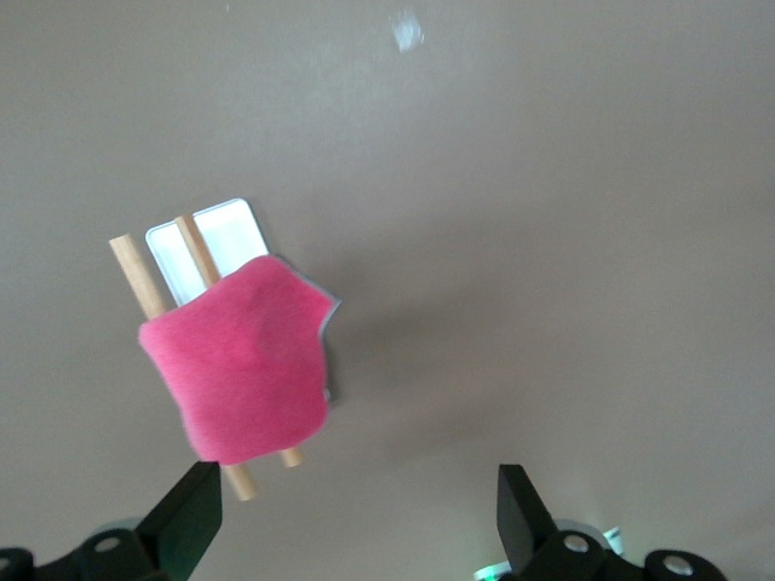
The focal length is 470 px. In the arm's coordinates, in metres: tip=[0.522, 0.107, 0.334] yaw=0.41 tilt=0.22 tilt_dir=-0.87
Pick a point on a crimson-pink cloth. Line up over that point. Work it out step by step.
Crimson-pink cloth: pixel (237, 356)
Where the gripper would land: (359, 261)
Error right in the picture ~ -0.102 m
Error up in the picture ~ -0.048 m
Picture right, in the arm's axes = (cos(yaw), sin(yaw)) = (cos(0.41), sin(0.41)) = (0.917, 0.399)
Picture up, in the arm's axes = (-sin(yaw), cos(yaw)) = (-0.399, 0.917)
Move = error right * picture right + error up * picture up = -0.102 * (0.917, 0.399) + (-0.048) * (-0.399, 0.917) = (-0.074, -0.085) m
Target = tip + move = (0.522, 0.107) + (-0.074, -0.085) = (0.448, 0.022) m
Length of the move = sqrt((-0.074)**2 + (-0.085)**2) = 0.113 m
Lined up to begin with (within 0.02 m)? 0.113 >= 0.02, so no
